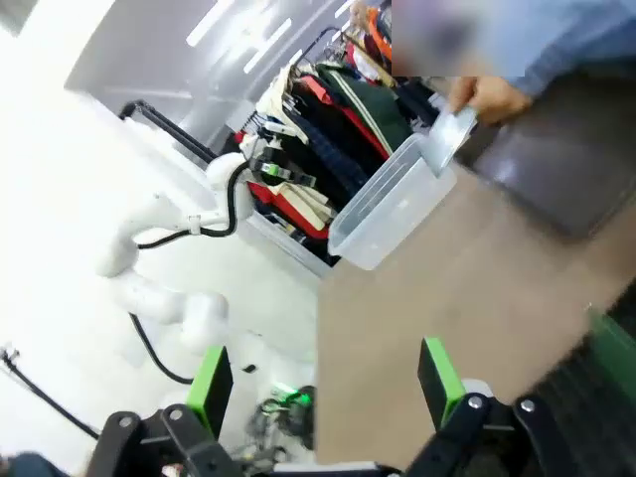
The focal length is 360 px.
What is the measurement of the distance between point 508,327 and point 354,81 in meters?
1.657

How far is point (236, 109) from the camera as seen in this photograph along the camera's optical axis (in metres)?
6.225

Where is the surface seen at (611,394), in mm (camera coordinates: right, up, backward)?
(223, -112, -189)

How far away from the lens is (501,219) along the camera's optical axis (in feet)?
1.659

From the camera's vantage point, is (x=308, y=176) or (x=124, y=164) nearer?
(x=308, y=176)

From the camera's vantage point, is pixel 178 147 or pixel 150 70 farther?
pixel 150 70

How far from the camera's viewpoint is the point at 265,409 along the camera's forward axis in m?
0.923

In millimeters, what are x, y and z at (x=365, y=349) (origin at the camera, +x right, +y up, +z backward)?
(81, -178, -605)

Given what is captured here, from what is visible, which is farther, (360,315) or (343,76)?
(343,76)

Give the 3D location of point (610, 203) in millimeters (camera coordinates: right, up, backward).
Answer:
(334, 50, -310)

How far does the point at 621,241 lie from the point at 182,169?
7.214 feet

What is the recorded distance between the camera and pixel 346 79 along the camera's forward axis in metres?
1.717

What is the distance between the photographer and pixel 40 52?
1.539 m

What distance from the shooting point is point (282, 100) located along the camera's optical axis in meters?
1.817

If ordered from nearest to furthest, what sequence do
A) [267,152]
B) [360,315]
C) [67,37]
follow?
[360,315]
[267,152]
[67,37]

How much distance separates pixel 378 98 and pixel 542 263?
61.05 inches

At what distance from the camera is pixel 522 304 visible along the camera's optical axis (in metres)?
0.366

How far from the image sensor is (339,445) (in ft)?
1.554

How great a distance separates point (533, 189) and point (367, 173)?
4.946ft

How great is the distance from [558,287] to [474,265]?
16.7 centimetres

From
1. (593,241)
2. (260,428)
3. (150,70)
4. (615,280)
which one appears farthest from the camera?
(150,70)

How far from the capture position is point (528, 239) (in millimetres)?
423

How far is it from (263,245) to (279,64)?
16.816ft
